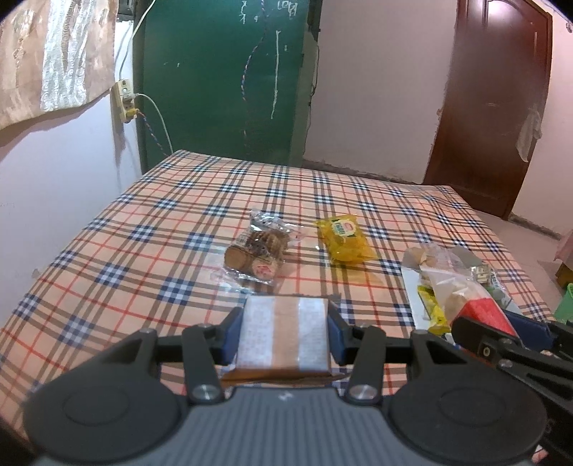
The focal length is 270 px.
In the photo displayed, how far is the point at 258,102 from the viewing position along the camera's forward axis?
2.470 ft

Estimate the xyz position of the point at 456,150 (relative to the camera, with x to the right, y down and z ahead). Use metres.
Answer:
(1.150, -0.684, 1.454)

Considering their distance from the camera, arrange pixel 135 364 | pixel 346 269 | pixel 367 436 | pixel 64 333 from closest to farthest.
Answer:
pixel 367 436 < pixel 135 364 < pixel 64 333 < pixel 346 269

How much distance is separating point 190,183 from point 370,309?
0.44 m

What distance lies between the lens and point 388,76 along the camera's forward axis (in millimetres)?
1247

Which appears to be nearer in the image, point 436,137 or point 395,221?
point 395,221

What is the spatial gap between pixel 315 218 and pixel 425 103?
145.8cm

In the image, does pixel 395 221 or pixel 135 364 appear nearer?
pixel 135 364

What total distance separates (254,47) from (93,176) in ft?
2.15

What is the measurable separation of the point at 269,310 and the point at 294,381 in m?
0.04

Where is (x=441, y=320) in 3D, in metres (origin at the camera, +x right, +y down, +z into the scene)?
(0.185, 0.083, 0.275)

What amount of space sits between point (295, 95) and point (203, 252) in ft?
2.07

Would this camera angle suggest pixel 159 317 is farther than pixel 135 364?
Yes

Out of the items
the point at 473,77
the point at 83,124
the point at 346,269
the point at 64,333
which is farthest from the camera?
the point at 473,77

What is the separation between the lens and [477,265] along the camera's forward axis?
1.119 ft

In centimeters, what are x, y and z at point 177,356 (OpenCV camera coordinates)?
(-4.1, 3.9, 8.9)

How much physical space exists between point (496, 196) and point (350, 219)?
1.97m

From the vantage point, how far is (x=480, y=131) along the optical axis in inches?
52.31

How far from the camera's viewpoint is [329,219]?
40.7 cm

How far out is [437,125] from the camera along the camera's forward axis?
1.39 metres

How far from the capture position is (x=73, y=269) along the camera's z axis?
0.28 meters

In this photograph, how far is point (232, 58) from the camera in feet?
2.19

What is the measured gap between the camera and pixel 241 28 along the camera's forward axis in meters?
0.60
